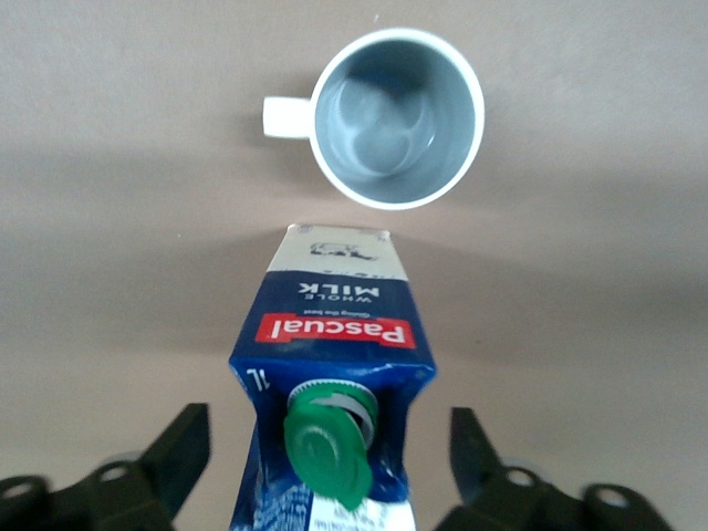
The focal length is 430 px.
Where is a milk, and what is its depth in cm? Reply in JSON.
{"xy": [332, 354], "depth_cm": 14.4}
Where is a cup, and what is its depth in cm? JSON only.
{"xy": [396, 117], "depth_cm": 29.3}
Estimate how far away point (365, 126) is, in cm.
29.4
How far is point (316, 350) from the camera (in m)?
0.146
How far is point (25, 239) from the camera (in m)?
0.315
